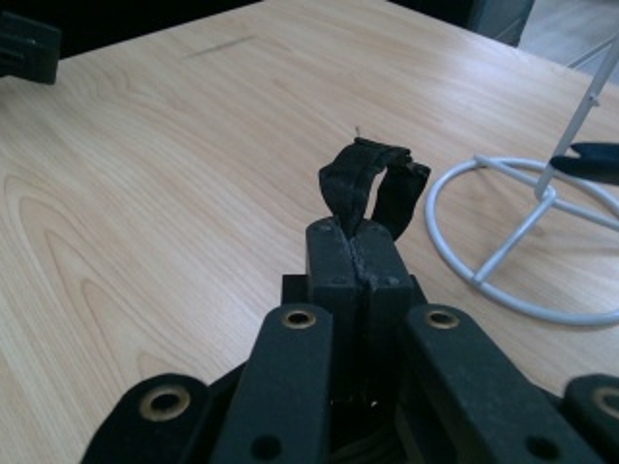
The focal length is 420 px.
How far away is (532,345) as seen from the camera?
8.17 inches

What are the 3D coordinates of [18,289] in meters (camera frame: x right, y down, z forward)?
(-0.153, 0.030, 0.220)

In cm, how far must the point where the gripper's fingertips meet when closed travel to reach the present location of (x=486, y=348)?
5.3

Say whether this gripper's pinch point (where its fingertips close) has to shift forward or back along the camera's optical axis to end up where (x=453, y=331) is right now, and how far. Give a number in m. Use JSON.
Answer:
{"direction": "back", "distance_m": 0.043}

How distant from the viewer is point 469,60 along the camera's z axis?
419 millimetres

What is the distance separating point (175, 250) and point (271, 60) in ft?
0.80

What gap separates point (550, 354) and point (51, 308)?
250 millimetres

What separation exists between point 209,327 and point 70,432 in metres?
0.07

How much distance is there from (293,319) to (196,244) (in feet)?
0.60

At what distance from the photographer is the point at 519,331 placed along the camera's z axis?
0.21 metres

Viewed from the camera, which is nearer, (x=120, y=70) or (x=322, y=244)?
(x=322, y=244)

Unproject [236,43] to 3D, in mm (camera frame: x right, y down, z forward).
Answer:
(-74, -193, 430)

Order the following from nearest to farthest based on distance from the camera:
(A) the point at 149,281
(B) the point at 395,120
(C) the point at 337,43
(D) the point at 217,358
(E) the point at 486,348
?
(E) the point at 486,348 < (D) the point at 217,358 < (A) the point at 149,281 < (B) the point at 395,120 < (C) the point at 337,43

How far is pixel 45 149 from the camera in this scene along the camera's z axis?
30.1 cm

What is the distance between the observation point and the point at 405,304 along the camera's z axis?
0.266 ft

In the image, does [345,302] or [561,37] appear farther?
[561,37]

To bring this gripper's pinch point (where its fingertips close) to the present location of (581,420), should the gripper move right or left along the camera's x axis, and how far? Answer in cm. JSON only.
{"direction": "right", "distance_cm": 2.6}

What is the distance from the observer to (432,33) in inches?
18.25

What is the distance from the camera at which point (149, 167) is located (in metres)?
0.29

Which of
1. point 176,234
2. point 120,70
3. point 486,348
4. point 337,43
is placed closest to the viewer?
point 486,348

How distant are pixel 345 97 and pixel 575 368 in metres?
0.26

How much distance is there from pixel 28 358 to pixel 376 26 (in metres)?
0.45

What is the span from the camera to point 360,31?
18.10 inches

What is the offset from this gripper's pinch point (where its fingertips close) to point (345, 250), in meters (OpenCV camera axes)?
(-0.001, -0.002, -0.017)

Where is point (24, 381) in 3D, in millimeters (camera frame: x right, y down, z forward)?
(-128, 67, 187)

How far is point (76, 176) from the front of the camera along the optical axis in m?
0.28

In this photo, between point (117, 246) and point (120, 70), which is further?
point (120, 70)
